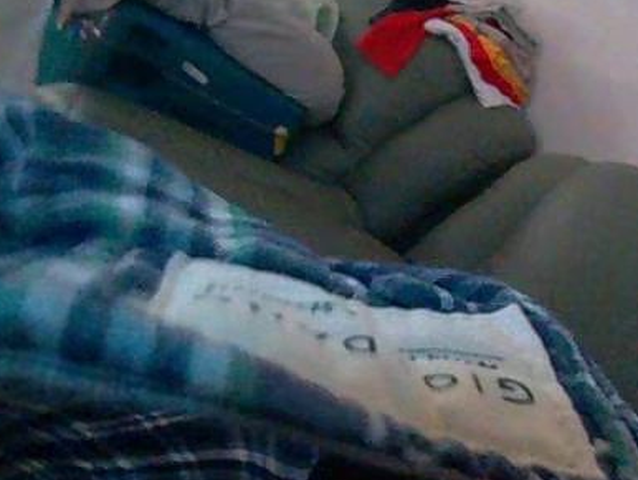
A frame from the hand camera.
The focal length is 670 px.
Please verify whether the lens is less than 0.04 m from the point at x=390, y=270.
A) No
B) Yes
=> A)
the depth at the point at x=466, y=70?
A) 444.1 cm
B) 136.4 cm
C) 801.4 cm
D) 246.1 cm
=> B)
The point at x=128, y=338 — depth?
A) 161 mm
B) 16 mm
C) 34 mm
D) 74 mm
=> D)
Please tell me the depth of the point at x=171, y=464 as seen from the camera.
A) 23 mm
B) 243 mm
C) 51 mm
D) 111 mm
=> D)
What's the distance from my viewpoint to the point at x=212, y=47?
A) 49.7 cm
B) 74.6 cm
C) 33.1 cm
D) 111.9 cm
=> D)
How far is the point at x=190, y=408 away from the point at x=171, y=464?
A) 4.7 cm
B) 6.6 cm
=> A)
